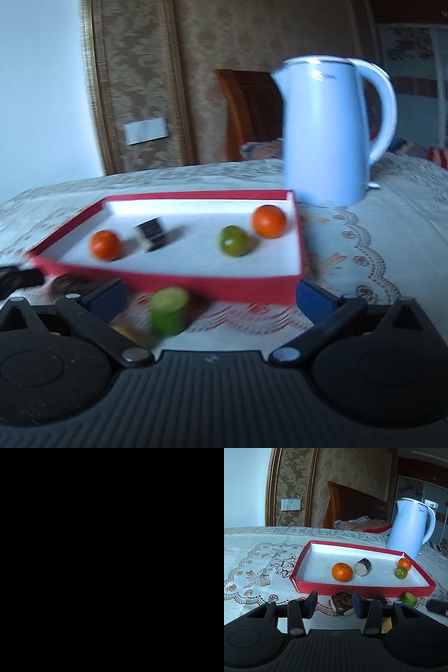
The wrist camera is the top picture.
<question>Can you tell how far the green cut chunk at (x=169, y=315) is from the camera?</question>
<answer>0.184 meters.</answer>
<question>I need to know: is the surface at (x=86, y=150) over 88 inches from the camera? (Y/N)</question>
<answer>N.</answer>
